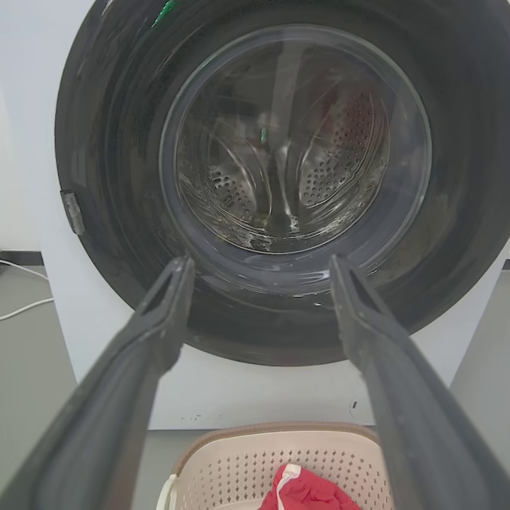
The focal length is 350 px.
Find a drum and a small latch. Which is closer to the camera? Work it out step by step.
Drum: at (329, 163), depth ≈ 45.0 cm
Small latch: at (74, 213), depth ≈ 36.2 cm
Compare the depths: 36.2 < 45.0
Closer: small latch
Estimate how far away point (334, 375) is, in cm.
54.7
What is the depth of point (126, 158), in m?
0.36
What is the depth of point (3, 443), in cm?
58.6
